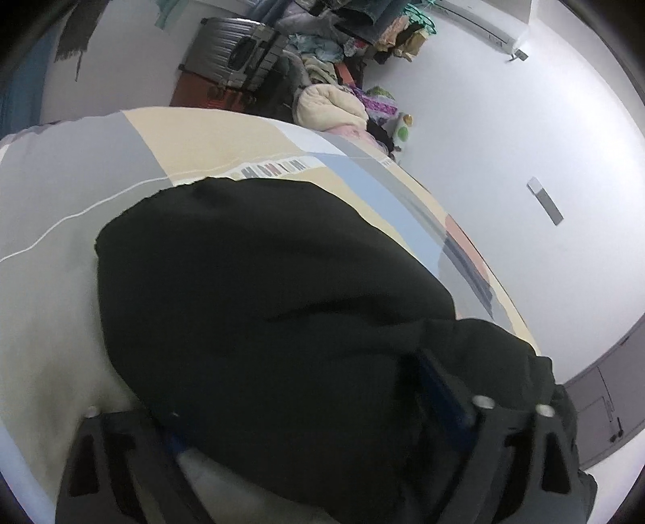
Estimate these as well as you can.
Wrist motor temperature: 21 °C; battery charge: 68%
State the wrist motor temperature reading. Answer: 21 °C
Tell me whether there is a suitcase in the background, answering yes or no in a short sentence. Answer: Yes, there is a silver suitcase in the background.
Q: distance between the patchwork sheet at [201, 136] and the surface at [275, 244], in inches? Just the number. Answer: 8.7
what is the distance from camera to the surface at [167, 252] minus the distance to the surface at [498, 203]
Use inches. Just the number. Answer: -45.9
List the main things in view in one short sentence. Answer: In view are a black garment, a multicolored sheet, dark gripper fingers, a silver suitcase, a pile of clothes and fabrics, a wall-mounted air conditioner and grey cabinet doors.
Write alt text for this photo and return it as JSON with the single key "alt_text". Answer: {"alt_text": "A crumpled black garment lying on a bed with a color-blocked sheet, with a suitcase and piled clothes in the background."}
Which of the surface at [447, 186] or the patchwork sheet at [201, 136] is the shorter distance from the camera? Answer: patchwork sheet at [201, 136]
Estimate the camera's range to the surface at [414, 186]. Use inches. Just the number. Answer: 25.5
